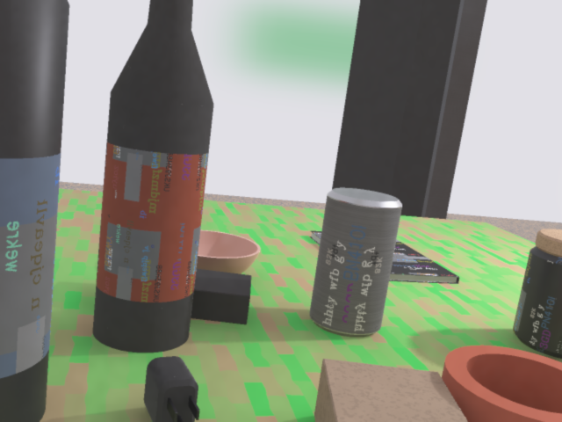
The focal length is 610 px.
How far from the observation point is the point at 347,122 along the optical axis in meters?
2.29

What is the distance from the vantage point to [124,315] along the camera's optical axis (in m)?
0.45

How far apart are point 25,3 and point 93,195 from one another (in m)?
0.71

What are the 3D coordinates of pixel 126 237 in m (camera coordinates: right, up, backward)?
(-0.110, -0.019, -0.436)

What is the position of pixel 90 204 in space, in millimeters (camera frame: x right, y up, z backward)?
(-284, 10, -905)

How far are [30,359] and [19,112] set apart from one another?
0.13m

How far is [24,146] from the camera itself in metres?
0.30

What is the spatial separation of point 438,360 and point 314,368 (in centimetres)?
11.7

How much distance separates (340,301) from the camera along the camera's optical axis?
1.740 ft

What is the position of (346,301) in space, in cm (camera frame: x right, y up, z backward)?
(5.6, -7.7, -52.9)

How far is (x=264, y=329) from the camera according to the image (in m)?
0.53

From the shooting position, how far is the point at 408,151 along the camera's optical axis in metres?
1.88

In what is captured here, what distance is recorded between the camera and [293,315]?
1.878 ft

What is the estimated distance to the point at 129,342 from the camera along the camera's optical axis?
450 millimetres

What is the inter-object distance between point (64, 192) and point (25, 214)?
689mm

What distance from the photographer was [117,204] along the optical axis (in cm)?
43.5
